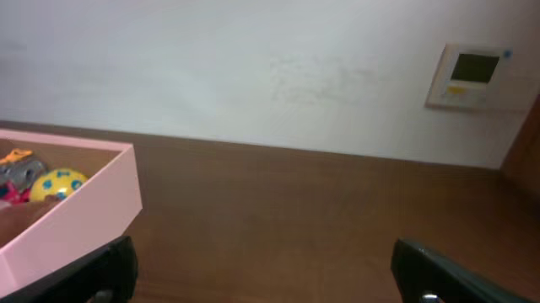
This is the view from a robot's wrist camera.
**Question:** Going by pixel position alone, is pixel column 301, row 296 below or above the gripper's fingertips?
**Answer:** Pixel column 301, row 296 appears below the gripper's fingertips in the shot.

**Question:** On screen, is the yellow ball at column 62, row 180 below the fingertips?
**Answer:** Nope.

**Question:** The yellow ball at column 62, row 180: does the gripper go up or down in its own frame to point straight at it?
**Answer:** You'd move down.

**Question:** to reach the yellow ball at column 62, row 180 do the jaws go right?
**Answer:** Nope.

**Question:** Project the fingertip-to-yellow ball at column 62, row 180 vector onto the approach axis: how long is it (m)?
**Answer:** 0.213 meters more.

